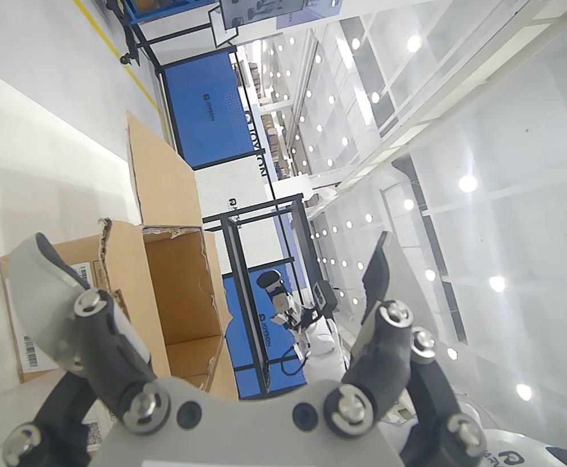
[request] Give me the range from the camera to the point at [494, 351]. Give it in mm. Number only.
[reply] 4984
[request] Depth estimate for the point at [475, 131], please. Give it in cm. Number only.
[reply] 470.0
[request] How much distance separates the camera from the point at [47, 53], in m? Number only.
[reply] 1.249
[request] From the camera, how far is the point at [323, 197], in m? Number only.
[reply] 7.049
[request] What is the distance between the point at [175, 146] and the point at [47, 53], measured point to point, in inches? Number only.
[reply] 87.7
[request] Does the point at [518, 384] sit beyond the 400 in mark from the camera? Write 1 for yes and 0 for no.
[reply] 0
